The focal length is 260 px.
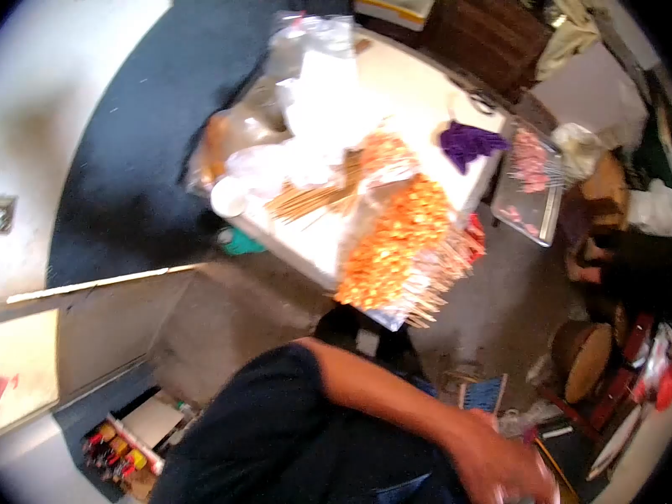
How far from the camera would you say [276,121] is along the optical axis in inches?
24.78

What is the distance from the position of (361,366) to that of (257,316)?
3.771 ft

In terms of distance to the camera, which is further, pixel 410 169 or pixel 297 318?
pixel 297 318

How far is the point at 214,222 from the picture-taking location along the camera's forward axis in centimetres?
102.3

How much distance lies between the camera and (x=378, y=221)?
2.255ft

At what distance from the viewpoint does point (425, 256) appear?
679 mm

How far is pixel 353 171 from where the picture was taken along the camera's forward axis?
694mm

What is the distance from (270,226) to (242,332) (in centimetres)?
84.3

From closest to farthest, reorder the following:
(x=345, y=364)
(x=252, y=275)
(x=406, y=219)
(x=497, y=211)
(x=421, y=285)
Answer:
1. (x=345, y=364)
2. (x=406, y=219)
3. (x=421, y=285)
4. (x=497, y=211)
5. (x=252, y=275)

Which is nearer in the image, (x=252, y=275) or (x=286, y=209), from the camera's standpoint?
(x=286, y=209)

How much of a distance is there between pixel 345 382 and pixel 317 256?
0.500 metres

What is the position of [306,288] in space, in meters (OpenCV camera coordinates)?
(-0.148, 0.179, 1.264)

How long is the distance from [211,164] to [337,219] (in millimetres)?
415

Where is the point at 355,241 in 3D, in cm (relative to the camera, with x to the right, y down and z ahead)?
(5.4, -3.0, 71.0)

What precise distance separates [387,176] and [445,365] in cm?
102.3

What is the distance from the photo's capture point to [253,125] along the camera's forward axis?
0.666 meters

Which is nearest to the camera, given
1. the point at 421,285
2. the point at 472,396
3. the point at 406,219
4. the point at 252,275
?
the point at 406,219

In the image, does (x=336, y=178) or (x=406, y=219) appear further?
(x=336, y=178)

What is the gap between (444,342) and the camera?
1.154 meters

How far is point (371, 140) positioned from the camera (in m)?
0.643

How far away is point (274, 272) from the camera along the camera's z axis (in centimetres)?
123.5

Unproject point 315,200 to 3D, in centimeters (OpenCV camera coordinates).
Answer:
(-5.6, -14.6, 71.9)

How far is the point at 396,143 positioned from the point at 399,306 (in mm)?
445
